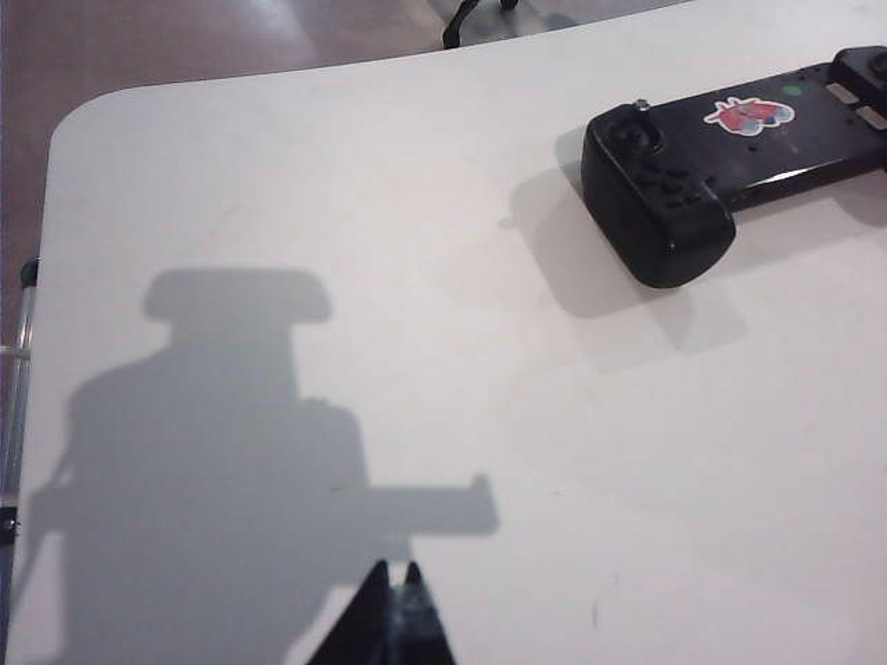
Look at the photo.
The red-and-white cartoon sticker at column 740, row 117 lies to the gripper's right.
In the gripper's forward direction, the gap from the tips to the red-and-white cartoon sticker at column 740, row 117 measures 0.310 metres.
